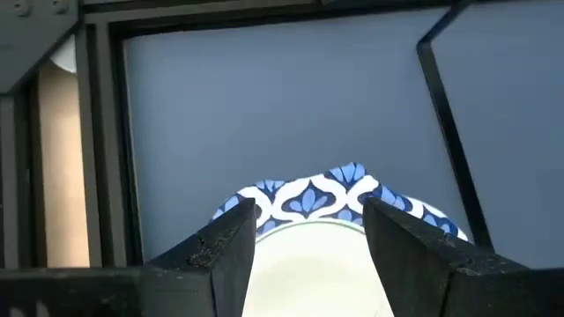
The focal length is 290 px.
The range from the camera to the surface at (526,41) is 11.0 inches.
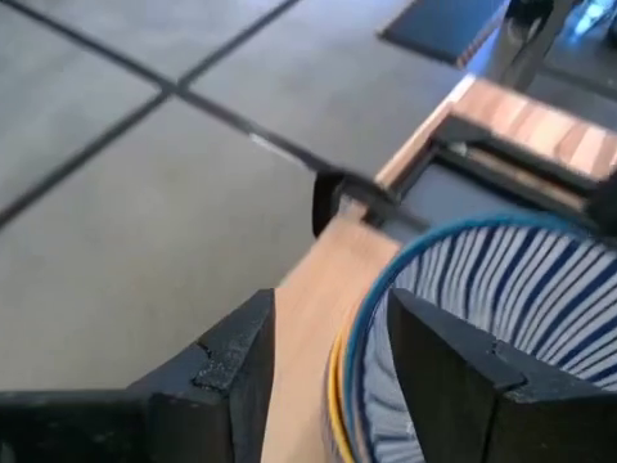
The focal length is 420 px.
The range from the camera to the surface at (17,255) is 51.9 inches.
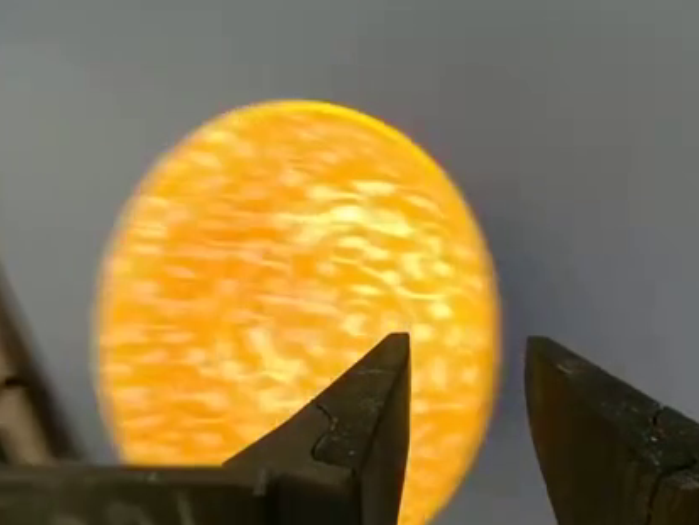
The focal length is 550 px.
The range from the camera to the surface at (224,4) is 9.2 inches.
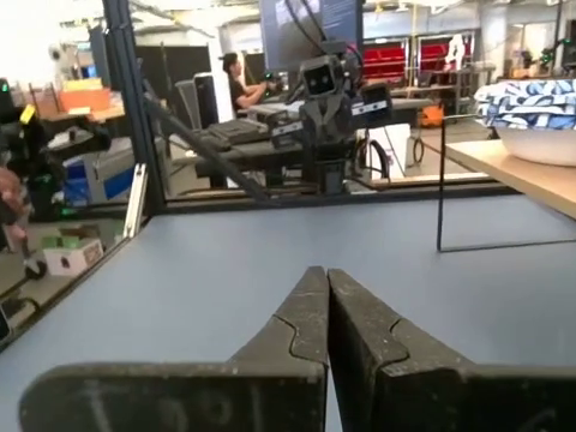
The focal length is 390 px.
The range from the camera to the surface at (376,120) is 22.8 inches.
